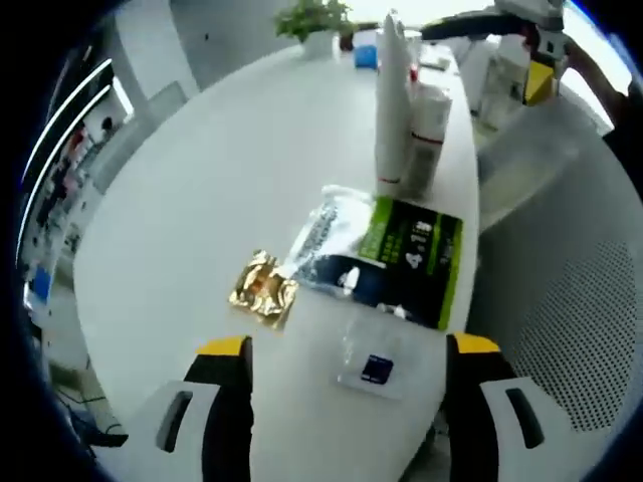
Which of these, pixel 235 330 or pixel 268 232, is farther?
pixel 268 232

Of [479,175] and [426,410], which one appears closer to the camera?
[426,410]

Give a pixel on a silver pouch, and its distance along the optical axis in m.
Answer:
(330,230), 0.211 m

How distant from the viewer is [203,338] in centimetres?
17.1

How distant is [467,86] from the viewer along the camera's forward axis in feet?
4.403

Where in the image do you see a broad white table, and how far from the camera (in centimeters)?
[191, 200], 26.8 centimeters

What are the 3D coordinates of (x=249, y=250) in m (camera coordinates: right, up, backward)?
(-0.098, -0.003, -0.213)

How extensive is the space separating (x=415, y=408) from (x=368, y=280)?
0.121m

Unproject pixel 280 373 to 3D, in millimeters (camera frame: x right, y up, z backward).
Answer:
(-52, -107, -154)

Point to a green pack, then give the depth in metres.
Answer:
[410, 256], 0.188 metres

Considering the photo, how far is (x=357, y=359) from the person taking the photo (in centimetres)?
15.5

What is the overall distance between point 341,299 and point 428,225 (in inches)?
4.41

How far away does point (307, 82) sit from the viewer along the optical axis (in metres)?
0.441

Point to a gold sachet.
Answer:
(263,287)

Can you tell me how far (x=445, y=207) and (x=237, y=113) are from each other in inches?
19.61

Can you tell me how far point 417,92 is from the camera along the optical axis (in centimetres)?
12.7

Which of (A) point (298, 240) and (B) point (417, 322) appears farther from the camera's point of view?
(A) point (298, 240)

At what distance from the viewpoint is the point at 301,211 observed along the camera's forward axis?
0.229 meters

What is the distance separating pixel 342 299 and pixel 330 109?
33.9 centimetres

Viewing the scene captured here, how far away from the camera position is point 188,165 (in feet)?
1.057

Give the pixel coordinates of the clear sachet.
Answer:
(376,358)

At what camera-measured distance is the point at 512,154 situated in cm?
19.3
